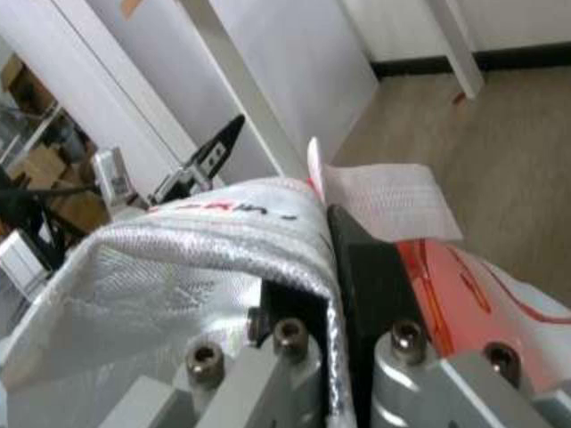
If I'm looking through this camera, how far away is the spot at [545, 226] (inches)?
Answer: 32.5 inches
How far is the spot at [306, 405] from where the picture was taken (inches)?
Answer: 3.6 inches
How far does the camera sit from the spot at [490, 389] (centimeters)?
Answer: 7.4 centimeters
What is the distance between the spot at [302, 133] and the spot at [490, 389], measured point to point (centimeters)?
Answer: 140.6 centimeters
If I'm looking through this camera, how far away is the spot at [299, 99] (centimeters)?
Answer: 143.7 centimeters
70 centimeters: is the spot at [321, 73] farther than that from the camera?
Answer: Yes
